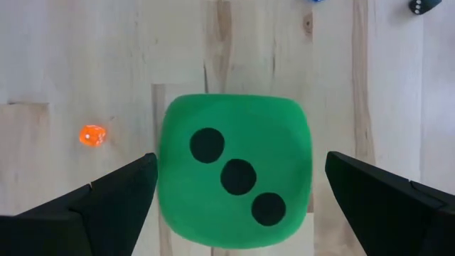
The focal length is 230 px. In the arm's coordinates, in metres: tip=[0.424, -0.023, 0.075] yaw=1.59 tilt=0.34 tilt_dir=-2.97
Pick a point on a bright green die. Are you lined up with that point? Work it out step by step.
Bright green die: pixel (234, 171)
Spot straight below the gripper: (248, 166)
Offset right in the image ≈ -0.006 m
Offset up in the image ≈ -0.003 m
Image right, in the arm's axes = (cos(yaw), sin(yaw)) = (cos(1.59), sin(1.59)) = (-0.019, 1.000)
Image up, in the arm's axes = (-sin(yaw), cos(yaw)) = (-1.000, -0.019)
Move = offset right × image right + offset up × image up = -0.006 × (-0.019, 1.000) + (-0.003) × (-1.000, -0.019) = (0.003, -0.006) m
New position = tip + move = (0.424, -0.023) + (0.003, -0.006) = (0.427, -0.029) m
Distance to move = √(0.003² + (-0.006)²) = 0.007 m
Lined up (within 0.02 m)? 0.007 < 0.02, so yes
